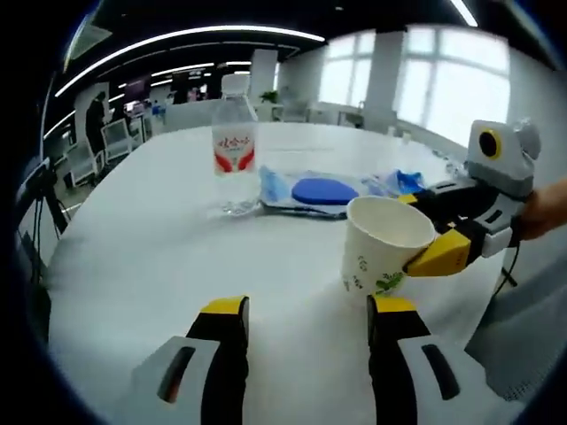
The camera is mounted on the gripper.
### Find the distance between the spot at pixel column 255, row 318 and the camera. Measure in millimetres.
136 mm.

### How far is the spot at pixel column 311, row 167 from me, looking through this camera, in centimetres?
41.4 cm.

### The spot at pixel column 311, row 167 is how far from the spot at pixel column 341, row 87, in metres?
3.818 m.

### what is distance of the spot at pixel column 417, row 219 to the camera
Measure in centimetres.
13.9 cm.

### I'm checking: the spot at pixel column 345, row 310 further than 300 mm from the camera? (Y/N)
N.

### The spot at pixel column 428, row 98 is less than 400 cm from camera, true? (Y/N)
Y.

